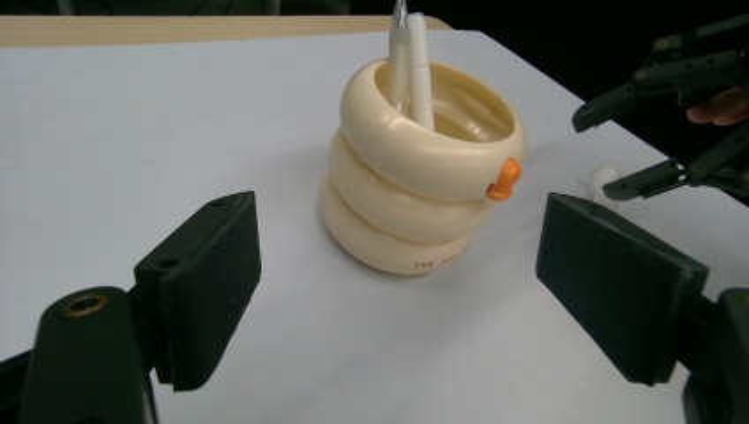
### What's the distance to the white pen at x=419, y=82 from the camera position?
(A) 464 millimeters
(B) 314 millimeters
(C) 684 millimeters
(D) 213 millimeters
(D)

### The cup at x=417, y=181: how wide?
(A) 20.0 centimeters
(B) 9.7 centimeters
(B)

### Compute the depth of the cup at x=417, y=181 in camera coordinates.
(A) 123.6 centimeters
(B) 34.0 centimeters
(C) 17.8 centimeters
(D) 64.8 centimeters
(C)

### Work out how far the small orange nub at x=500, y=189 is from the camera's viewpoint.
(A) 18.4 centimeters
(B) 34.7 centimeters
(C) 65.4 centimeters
(A)

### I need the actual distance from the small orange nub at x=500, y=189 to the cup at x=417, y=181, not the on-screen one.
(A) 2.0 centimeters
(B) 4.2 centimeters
(B)

